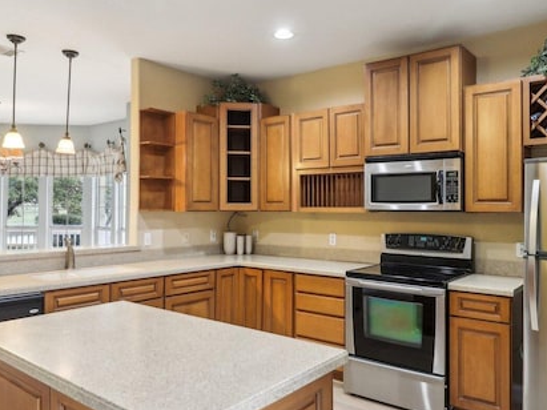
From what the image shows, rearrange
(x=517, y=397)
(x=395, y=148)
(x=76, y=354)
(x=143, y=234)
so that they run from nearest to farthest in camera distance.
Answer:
(x=76, y=354), (x=517, y=397), (x=395, y=148), (x=143, y=234)

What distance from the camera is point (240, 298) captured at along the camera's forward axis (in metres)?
4.25

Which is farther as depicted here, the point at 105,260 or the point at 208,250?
the point at 208,250

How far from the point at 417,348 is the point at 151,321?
1930 millimetres

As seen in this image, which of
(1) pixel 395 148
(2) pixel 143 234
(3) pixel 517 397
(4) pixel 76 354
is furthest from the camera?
(2) pixel 143 234

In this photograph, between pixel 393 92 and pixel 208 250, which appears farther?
pixel 208 250

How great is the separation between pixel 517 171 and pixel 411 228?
1.03 metres

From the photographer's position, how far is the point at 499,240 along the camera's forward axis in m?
3.42

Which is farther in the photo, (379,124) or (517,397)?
(379,124)

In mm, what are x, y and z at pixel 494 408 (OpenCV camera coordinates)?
(1389, 1274, 2904)

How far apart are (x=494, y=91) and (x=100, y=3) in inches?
105

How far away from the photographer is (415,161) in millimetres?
3470

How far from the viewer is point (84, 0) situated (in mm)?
3048

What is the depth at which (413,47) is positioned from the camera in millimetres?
3821

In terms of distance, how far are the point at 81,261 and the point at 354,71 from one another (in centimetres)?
286

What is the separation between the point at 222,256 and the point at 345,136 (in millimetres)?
1782

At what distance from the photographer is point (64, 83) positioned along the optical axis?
5.27m

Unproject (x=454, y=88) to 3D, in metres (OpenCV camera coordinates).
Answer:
(1.28, -0.82, 3.29)

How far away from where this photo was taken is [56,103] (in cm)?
635

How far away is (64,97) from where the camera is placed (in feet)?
19.8

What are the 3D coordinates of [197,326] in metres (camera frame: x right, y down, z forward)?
(-0.31, 0.51, 1.98)

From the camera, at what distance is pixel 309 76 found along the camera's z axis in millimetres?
4619

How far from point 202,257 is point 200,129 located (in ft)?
4.09
